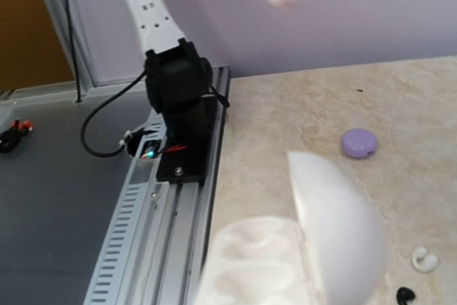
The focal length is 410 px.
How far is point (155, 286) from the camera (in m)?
0.420
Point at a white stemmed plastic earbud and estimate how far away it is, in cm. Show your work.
Location: (424, 261)
Edge pixels: (417, 270), (429, 253)
Apparent size = sqrt((429 - 417)**2 + (270 - 253)**2) = 21 px
Real size ~ 2.1 cm
Distance from the camera = focal length * real size / apparent size = 410 * 2.1 / 21 = 41.0 cm
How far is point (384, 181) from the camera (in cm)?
50.0
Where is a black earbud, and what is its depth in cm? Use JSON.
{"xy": [406, 295], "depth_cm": 36.4}
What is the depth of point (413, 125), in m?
0.579
